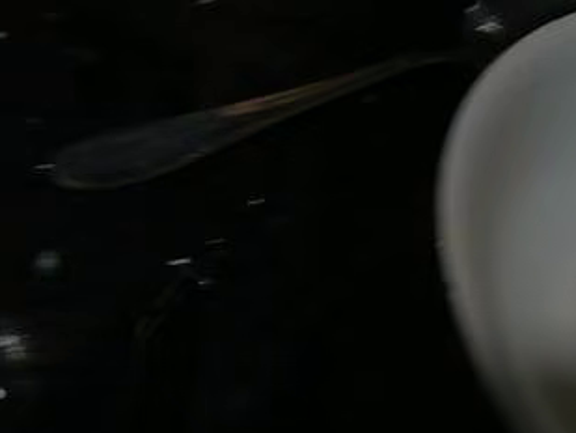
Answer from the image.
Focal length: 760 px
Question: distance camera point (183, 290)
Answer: roughly 3.8in

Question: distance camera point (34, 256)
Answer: roughly 7.2in

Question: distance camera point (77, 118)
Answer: roughly 8.2in

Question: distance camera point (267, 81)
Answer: roughly 8.8in

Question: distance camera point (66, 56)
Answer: roughly 8.8in

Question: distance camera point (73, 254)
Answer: roughly 7.3in

